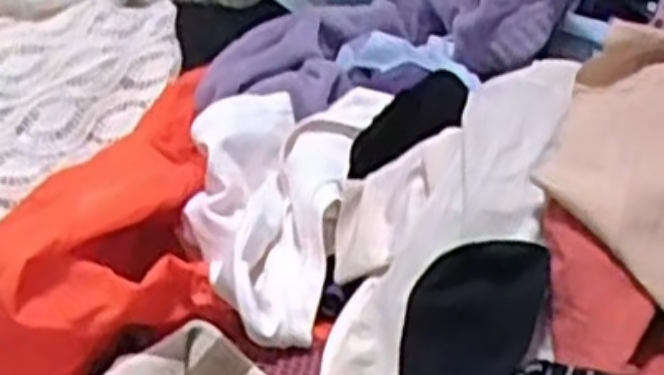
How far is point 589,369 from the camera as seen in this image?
54.0cm

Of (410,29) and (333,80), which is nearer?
(333,80)

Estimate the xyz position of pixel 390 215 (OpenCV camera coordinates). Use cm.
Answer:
(3.6, 1.7, 65.7)

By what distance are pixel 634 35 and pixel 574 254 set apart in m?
0.145

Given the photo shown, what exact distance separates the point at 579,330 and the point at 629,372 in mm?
31

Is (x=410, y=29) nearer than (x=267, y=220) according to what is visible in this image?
No

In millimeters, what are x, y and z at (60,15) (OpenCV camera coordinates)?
(-227, -143, 873)

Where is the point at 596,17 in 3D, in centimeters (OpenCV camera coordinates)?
(19.5, -12.5, 78.6)

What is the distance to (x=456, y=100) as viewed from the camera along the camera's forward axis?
26.35 inches

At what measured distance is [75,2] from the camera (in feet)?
2.929

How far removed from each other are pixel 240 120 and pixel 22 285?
7.30 inches

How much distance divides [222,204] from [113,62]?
187 millimetres

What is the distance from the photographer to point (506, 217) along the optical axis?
23.26 inches

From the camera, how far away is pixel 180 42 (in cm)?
89.1

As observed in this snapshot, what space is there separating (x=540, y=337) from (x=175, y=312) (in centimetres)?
24.0

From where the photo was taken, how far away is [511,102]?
24.90 inches

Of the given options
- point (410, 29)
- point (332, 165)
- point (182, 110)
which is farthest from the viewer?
point (410, 29)

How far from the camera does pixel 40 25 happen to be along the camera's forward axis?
0.868 metres

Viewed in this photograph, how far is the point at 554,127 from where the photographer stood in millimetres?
608

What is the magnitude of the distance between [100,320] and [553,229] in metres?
0.277

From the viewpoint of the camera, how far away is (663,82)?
0.619 metres

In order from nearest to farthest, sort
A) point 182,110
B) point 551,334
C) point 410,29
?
point 551,334 → point 182,110 → point 410,29

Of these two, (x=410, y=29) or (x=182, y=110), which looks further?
(x=410, y=29)
